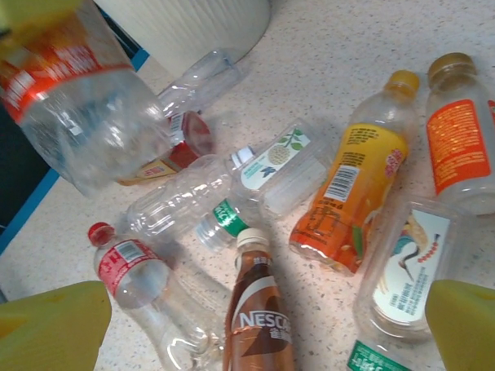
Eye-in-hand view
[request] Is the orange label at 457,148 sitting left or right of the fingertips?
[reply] Right
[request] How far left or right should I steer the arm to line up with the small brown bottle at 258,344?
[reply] 0.5cm left
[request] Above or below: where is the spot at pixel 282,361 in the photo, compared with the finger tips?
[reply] Below
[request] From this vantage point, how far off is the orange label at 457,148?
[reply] 23.8cm
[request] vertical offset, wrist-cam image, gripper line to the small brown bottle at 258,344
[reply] 14.4cm down
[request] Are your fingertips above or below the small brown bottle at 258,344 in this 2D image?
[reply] Above
